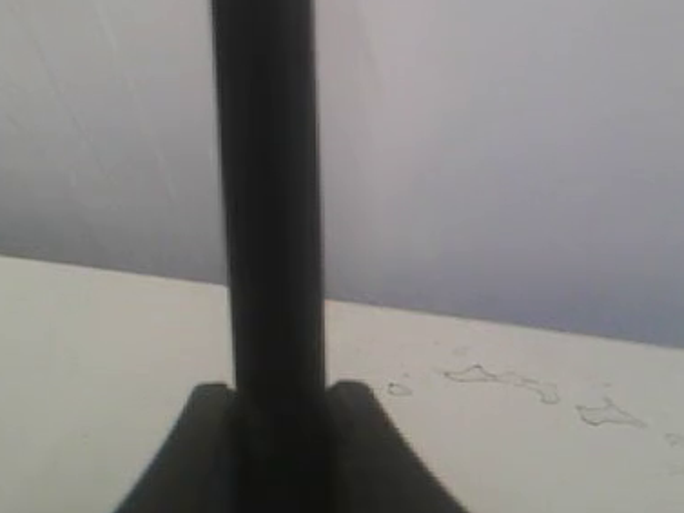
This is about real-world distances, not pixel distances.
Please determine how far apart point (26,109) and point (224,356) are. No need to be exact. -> 23cm.
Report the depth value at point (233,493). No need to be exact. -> 10cm.
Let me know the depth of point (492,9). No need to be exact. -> 36cm.
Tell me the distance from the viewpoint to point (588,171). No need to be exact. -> 40cm.
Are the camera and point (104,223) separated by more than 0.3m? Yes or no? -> Yes.
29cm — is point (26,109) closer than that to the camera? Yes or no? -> No.
